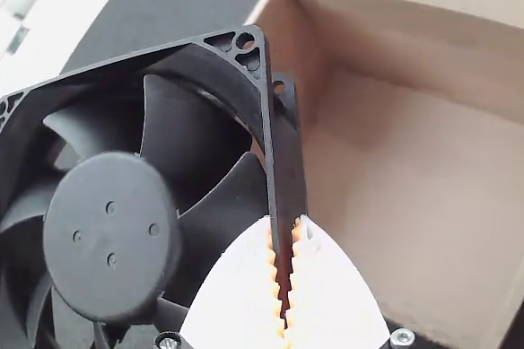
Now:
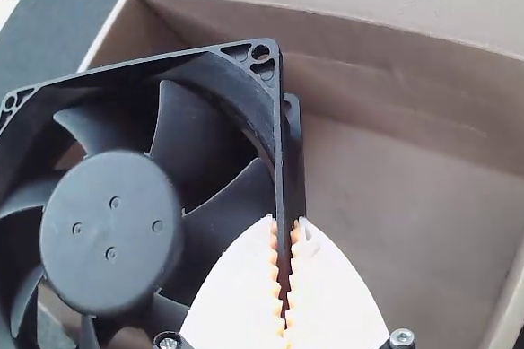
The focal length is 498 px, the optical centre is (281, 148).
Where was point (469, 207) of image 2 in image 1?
[520, 159]
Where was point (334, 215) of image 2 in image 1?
[418, 165]
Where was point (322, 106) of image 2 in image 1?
[410, 81]
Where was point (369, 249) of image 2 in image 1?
[445, 190]
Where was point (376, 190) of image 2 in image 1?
[450, 146]
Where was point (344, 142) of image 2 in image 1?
[426, 109]
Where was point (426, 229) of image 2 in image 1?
[488, 175]
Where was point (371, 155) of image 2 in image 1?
[446, 120]
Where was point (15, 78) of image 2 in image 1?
[116, 56]
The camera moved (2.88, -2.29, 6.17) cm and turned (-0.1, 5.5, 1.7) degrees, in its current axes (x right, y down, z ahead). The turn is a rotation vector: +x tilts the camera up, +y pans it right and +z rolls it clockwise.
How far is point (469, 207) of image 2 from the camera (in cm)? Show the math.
In image 1: (520, 159)
Lens distortion: too large to triangulate
Depth by eye ≈ 19.6 cm
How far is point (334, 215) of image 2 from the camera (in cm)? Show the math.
In image 1: (418, 165)
Lens distortion: too large to triangulate
Depth by eye ≈ 21.9 cm
